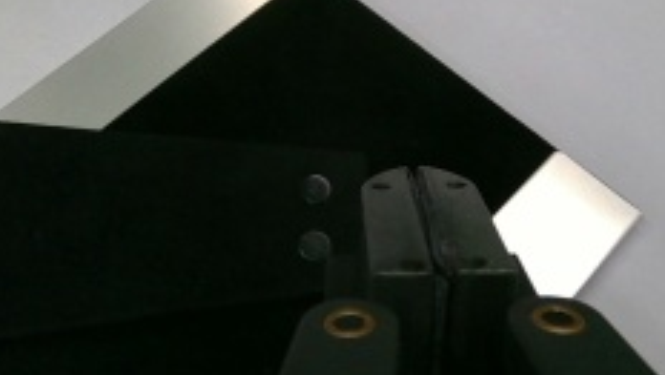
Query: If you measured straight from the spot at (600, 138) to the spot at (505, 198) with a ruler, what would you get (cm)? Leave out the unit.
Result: 3.7
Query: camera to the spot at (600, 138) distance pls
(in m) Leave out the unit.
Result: 0.182
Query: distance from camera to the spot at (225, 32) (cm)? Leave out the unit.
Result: 20.2
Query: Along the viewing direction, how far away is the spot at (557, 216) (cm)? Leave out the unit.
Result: 17.1
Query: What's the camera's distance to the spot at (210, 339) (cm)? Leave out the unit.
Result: 16.2
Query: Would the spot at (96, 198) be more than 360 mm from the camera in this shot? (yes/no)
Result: no
